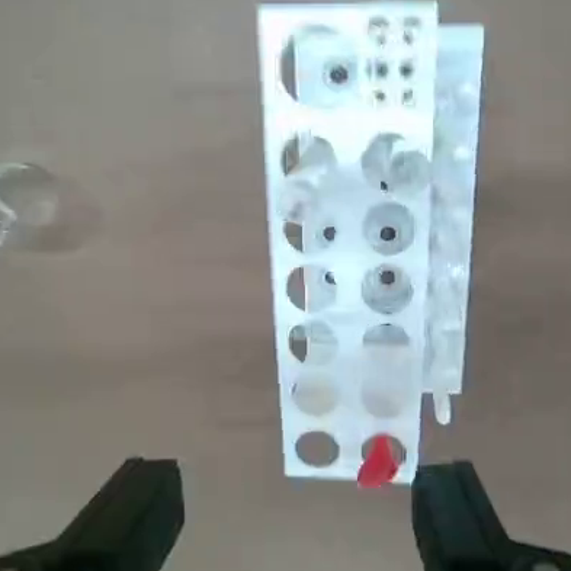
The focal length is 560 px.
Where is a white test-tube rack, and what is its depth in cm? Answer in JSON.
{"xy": [355, 231], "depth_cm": 24.2}
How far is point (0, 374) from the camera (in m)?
0.407
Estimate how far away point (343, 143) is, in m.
0.229
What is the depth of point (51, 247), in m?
0.367
